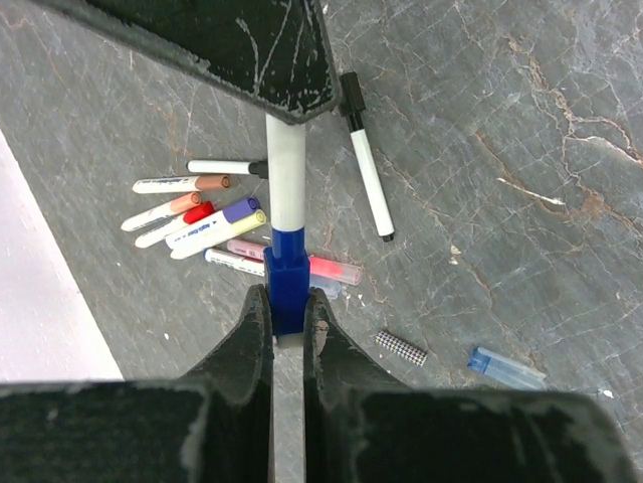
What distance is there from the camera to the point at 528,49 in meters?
0.211

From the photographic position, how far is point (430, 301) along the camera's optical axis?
283 millimetres

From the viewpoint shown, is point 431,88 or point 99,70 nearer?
point 431,88

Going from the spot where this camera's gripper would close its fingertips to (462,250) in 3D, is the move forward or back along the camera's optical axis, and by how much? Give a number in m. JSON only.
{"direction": "forward", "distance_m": 0.112}

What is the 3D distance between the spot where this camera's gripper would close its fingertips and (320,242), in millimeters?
167

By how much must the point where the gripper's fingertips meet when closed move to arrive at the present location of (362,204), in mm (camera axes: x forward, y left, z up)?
(138, -36, 43)

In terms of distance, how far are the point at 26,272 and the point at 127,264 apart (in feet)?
0.601

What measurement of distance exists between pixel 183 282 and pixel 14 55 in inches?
12.59

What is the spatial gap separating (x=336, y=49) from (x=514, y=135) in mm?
114

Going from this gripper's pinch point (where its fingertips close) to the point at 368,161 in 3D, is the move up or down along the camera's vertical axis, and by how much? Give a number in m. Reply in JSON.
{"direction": "up", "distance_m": 0.067}

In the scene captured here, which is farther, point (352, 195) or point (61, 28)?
point (61, 28)

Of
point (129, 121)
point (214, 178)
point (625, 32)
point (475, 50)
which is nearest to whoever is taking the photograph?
point (625, 32)

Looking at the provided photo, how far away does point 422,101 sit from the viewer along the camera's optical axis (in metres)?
0.244

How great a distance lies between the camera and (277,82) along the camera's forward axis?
0.276 ft

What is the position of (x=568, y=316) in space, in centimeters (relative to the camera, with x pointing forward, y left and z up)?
(24.1, -13.3, -4.1)

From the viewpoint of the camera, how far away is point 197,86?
1.081 ft

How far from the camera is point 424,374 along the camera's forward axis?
0.304 m

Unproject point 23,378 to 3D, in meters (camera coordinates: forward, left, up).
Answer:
(0.510, 0.366, -0.169)

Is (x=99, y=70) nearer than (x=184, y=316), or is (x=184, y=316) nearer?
(x=99, y=70)

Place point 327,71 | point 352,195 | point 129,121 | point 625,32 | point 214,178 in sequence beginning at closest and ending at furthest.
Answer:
point 327,71 < point 625,32 < point 352,195 < point 214,178 < point 129,121

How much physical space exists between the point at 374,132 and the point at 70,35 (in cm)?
32.4

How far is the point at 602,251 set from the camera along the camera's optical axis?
222 millimetres

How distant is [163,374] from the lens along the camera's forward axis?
503 millimetres

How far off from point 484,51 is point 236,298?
0.271 metres

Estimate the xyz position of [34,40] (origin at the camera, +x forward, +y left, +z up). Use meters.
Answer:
(0.428, 0.296, 0.207)

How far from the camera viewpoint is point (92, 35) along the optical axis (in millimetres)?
377

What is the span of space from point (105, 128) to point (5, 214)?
25.0 centimetres
